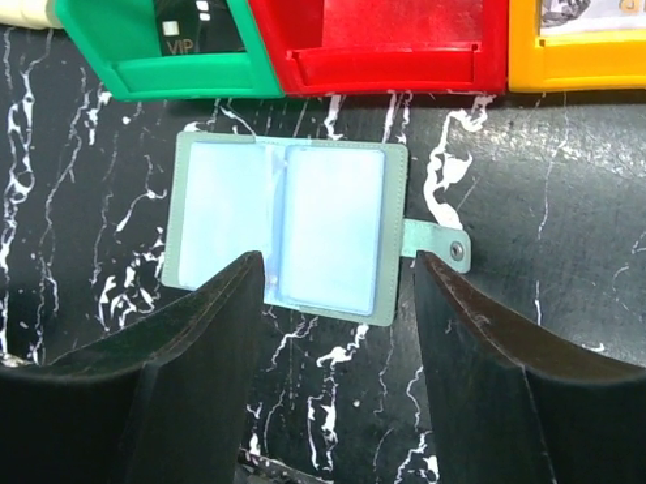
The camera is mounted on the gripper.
the card holder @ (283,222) left or right of hand: Left
fingertip advance needed to reach the card holder: 4.3 in
